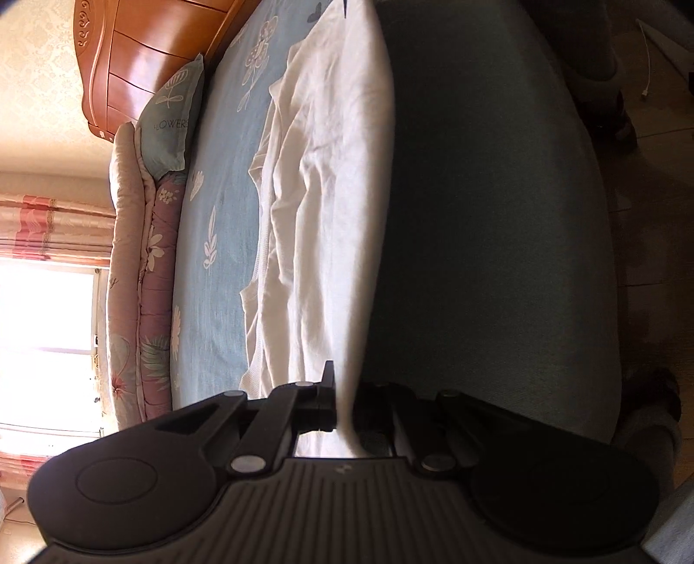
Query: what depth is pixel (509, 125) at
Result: It's about 5.0 inches away.
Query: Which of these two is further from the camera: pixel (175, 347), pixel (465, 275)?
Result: Pixel (175, 347), by depth.
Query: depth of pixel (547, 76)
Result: Close to 4.3 inches.
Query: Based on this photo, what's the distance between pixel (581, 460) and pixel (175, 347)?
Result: About 35.8 inches, straight-line.
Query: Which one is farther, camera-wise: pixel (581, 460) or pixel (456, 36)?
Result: I think pixel (456, 36).
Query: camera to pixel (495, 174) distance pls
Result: Looks like 5.3 inches.
